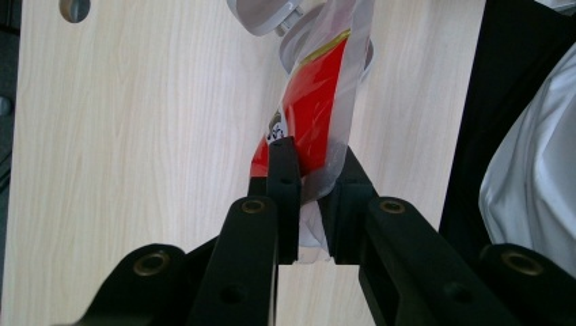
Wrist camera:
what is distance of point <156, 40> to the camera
38.3 cm
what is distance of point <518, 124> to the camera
37.1 cm
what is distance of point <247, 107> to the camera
37.1 cm
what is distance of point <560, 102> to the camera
33.0 cm
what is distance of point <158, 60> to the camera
38.5 cm
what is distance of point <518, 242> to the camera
34.2 cm
